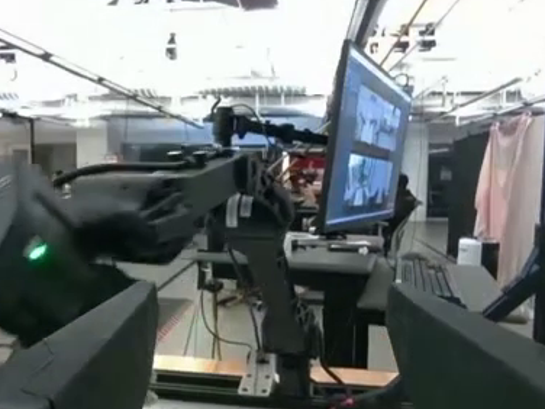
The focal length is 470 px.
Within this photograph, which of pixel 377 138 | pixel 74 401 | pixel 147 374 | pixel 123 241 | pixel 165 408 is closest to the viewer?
pixel 74 401

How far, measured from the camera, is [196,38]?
190.35 inches

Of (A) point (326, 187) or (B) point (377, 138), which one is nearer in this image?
(A) point (326, 187)

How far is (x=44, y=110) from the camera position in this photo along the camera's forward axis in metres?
5.002

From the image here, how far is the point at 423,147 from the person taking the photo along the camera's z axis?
16.413 ft

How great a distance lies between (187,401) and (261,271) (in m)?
0.337

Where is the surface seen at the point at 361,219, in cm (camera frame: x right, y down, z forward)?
(24.5, 4.4, 133.8)

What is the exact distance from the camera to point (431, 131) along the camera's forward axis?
16.418 feet

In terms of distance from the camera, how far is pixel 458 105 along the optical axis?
4.851m

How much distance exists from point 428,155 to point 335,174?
419.2 cm

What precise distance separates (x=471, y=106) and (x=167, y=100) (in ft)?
10.231

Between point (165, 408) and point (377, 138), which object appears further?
point (377, 138)

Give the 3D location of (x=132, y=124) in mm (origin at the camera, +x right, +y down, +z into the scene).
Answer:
(-1557, -888, 5125)

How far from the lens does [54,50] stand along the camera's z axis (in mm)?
4857

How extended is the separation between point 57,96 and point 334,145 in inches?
187.69

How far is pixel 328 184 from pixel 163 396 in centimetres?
57.0

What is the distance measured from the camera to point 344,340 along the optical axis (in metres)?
1.176

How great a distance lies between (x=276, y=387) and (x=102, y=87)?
4936 mm

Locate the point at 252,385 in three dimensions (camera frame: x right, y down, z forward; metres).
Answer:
(-0.033, 0.298, 0.763)

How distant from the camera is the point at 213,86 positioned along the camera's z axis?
4.981 m

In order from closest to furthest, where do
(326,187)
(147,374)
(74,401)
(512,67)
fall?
(74,401), (147,374), (326,187), (512,67)

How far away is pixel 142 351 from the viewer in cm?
9.1
